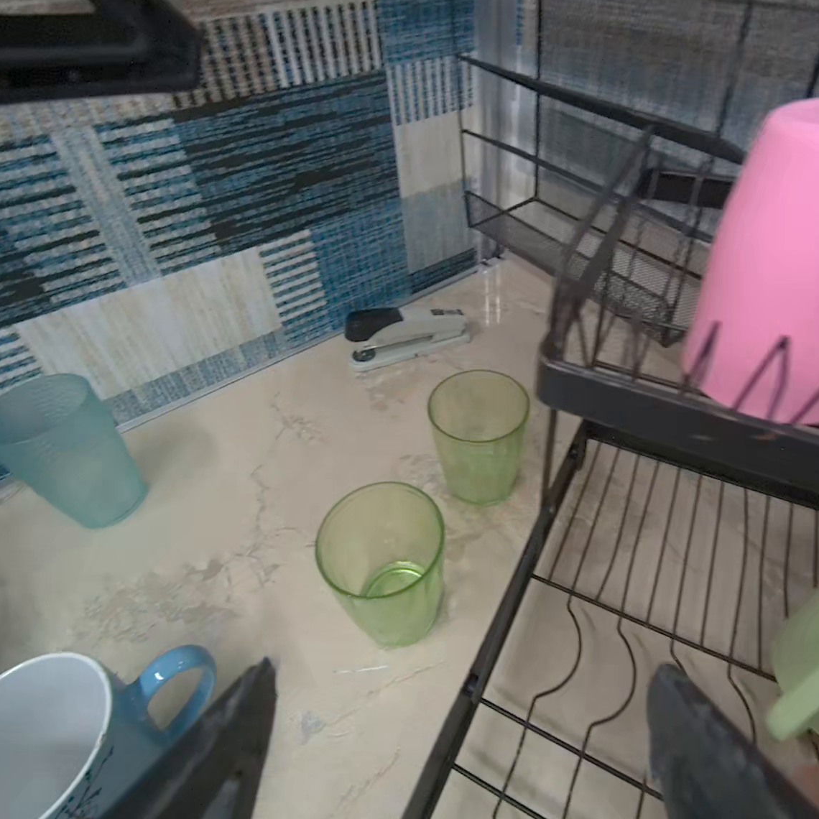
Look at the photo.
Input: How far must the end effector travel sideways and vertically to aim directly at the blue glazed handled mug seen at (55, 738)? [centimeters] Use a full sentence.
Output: Pointing the fingers straight at the blue glazed handled mug seen at (55, 738) calls for a shift of 23.6 cm to the left and 18.8 cm down.
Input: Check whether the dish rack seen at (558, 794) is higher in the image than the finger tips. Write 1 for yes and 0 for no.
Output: 0.
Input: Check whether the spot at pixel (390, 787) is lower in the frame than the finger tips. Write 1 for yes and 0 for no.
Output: 1.
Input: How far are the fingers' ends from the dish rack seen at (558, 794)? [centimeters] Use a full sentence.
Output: The distance separating the dish rack seen at (558, 794) from the fingertips is 25.4 cm.
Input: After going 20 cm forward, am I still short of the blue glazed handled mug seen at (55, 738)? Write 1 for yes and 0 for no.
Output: 0
